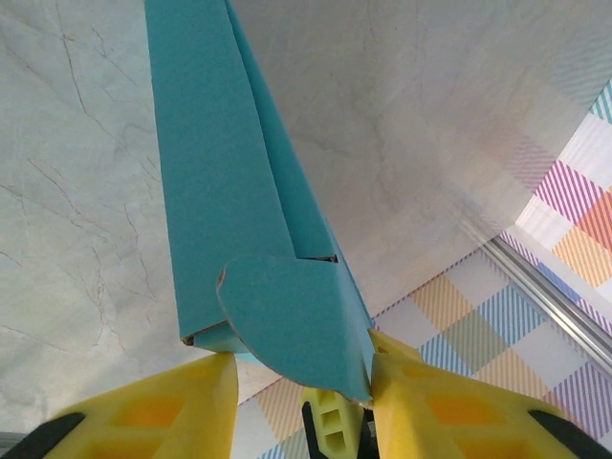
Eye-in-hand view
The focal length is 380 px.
> The point at x=376, y=438 is how far from the camera?
a. 22 centimeters
b. 13 centimeters
a.
> quick q: the point at x=257, y=173 under 20 centimeters from the cam?
a. Yes
b. No
a.
> How much greater is the camera distance to the point at x=425, y=80 than to the point at x=59, y=187?
a. 9 centimeters
b. 69 centimeters
c. 35 centimeters
d. 17 centimeters
a.
> What's the 3D distance the point at x=257, y=173 to the point at x=59, y=187?
a. 9 centimeters
b. 30 centimeters
c. 20 centimeters
d. 13 centimeters
d.
> Which sits closer to the camera, the point at x=128, y=223 or the point at x=373, y=373, in this frame?
a. the point at x=128, y=223
b. the point at x=373, y=373
b.
